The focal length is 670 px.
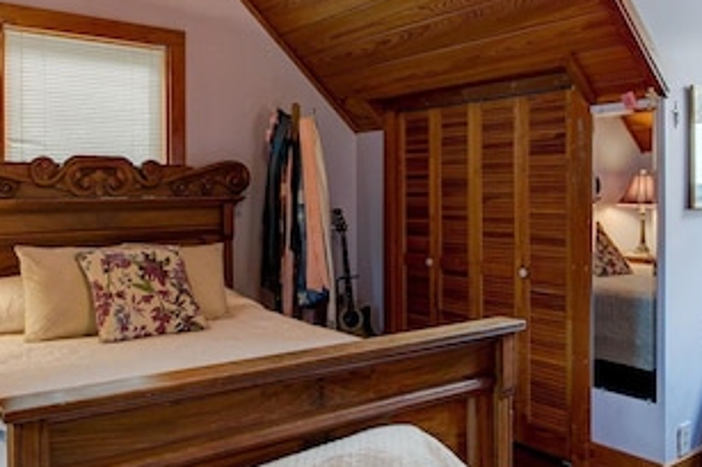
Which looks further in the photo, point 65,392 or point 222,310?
point 222,310

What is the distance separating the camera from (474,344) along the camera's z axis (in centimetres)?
230

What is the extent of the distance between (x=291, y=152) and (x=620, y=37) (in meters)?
1.87

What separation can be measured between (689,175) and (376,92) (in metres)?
1.82

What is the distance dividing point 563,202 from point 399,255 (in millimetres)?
1229

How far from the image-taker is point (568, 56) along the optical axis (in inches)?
120

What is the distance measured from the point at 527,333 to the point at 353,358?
1822 mm

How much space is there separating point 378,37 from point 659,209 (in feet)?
5.42

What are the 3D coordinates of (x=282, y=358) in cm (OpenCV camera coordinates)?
(-19, 34, 189)

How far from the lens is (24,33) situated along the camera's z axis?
323 centimetres

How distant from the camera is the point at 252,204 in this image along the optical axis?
400 cm

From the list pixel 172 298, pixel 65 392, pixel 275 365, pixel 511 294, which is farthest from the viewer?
pixel 511 294

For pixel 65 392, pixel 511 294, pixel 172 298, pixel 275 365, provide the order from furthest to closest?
pixel 511 294 > pixel 172 298 > pixel 275 365 > pixel 65 392

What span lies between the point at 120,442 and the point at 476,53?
2.49m

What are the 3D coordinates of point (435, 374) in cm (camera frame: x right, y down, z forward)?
(27, 45, 221)

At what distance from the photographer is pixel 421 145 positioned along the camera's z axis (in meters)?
4.01

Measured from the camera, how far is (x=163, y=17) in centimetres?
361

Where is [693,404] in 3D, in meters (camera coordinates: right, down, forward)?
(1.56, 0.77, 3.11)

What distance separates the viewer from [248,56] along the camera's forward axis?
392cm

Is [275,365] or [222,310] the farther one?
[222,310]

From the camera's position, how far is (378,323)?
4461mm

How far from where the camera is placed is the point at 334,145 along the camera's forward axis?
4.43 metres

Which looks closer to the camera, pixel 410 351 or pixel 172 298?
pixel 410 351
